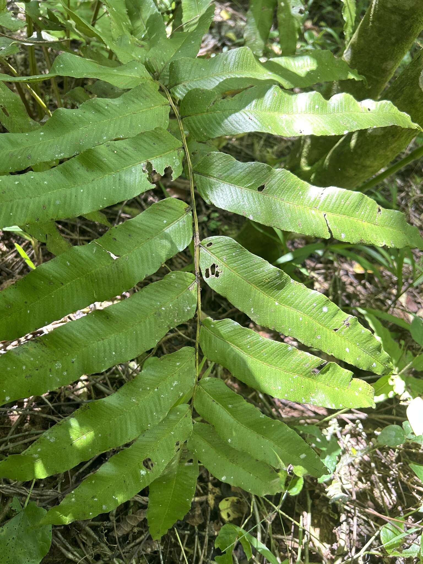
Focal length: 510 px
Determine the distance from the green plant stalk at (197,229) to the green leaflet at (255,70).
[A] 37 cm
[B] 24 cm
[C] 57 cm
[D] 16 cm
D
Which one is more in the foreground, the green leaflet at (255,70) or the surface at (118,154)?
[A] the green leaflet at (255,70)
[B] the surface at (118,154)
B
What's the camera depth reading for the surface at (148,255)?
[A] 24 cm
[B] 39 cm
B
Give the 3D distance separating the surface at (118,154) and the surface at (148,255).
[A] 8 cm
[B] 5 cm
A
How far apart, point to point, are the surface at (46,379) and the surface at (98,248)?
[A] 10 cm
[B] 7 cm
A
